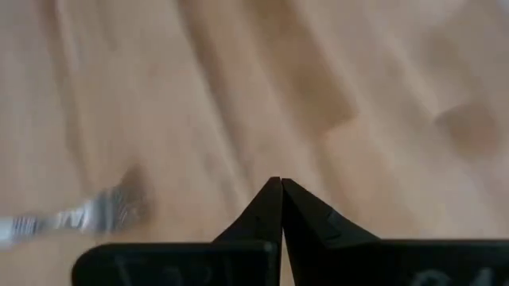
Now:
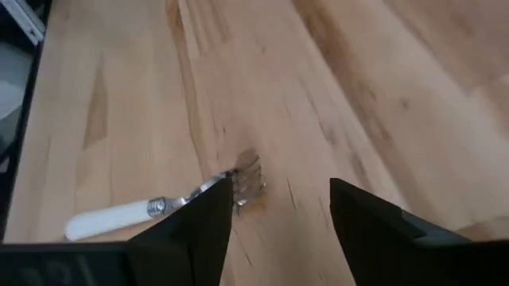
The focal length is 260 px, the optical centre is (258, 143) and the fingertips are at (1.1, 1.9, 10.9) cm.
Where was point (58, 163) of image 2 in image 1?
out of view
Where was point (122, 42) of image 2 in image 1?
out of view
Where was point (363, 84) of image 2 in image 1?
[237, 124]
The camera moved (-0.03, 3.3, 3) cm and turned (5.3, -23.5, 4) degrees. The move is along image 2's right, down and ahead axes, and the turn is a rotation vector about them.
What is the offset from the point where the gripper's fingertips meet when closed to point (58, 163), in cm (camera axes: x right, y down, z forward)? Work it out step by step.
Match in image 1: out of view, so can't triangulate
Depth by eye ≈ 24.2 cm
Right of the camera ≈ -18.9 cm
Down from the camera ≈ 1.8 cm
Offset = (right, down, depth) - fingertips = (-18.9, 1.8, 24.2) - (1.1, 1.9, 10.9) = (-20.0, -0.1, 13.3) cm
Between the fingers? no
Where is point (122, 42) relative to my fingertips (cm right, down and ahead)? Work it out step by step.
Match in image 1: out of view, so can't triangulate
Depth by eye ≈ 26.8 cm
Right of the camera ≈ -14.3 cm
Down from the camera ≈ -10.6 cm
Offset = (right, down, depth) - fingertips = (-14.3, -10.6, 26.8) - (1.1, 1.9, 10.9) = (-15.4, -12.5, 15.9) cm
Between the fingers? no
